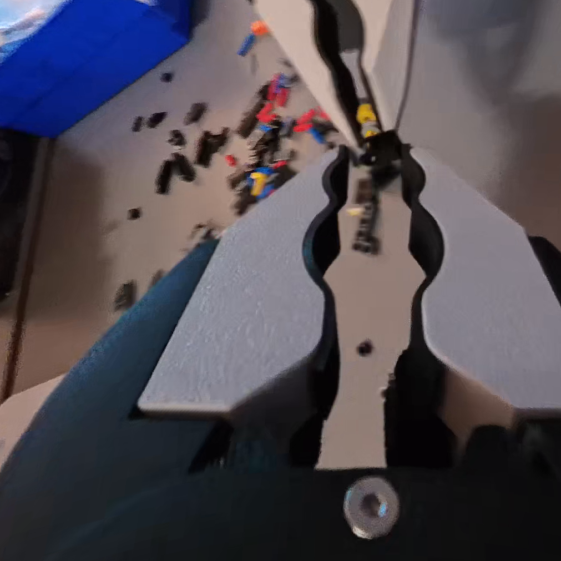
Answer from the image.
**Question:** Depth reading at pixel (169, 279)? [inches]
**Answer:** 3.6 inches

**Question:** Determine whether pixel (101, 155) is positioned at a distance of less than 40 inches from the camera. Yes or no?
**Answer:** Yes

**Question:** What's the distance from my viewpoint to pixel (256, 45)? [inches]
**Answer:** 14.8 inches

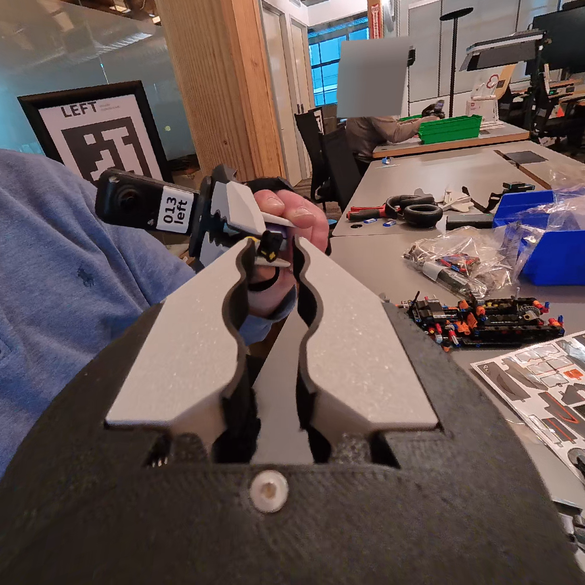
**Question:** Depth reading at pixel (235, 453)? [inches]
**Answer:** 14.8 inches

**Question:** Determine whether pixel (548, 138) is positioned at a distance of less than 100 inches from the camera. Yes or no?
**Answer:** No

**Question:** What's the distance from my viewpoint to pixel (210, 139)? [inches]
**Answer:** 29.8 inches

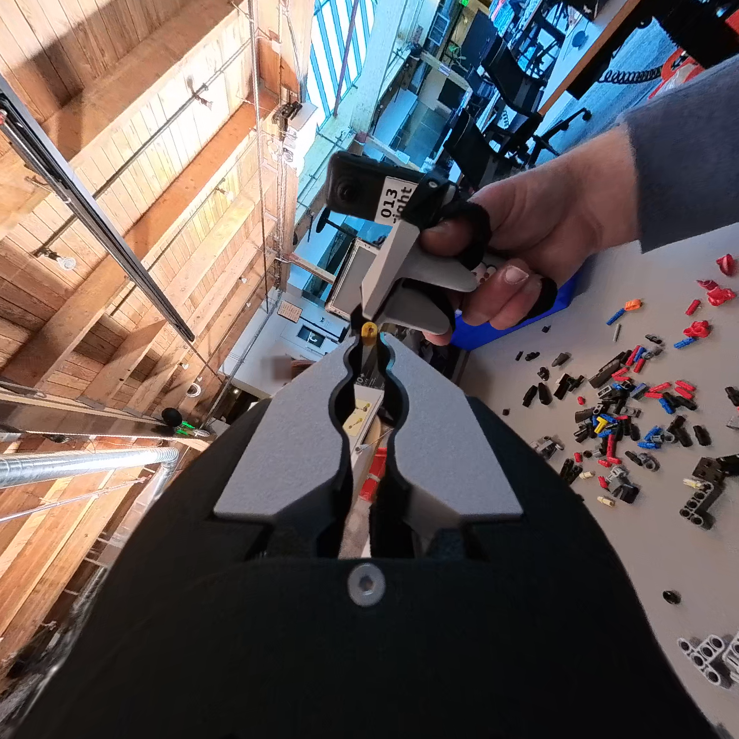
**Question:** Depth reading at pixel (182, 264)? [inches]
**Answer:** 180.9 inches

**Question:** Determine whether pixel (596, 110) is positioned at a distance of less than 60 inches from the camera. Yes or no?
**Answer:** No

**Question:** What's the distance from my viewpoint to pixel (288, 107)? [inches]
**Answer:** 157.8 inches

